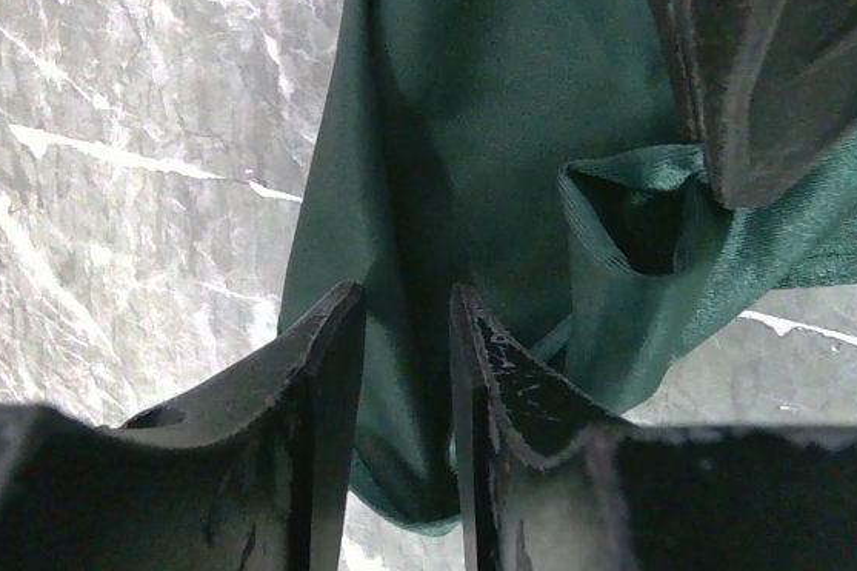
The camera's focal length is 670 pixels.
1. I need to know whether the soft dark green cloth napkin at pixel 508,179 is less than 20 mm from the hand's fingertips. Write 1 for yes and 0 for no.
0
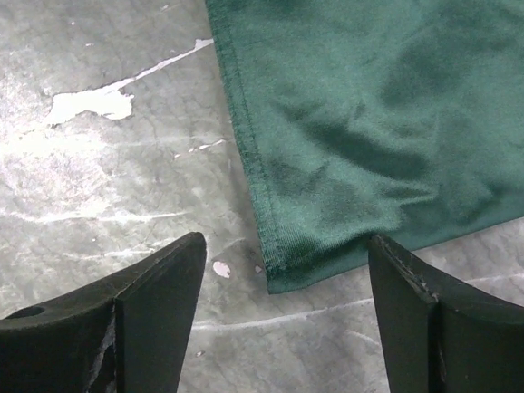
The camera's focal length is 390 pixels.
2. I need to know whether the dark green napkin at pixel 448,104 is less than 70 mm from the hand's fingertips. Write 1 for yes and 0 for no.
0
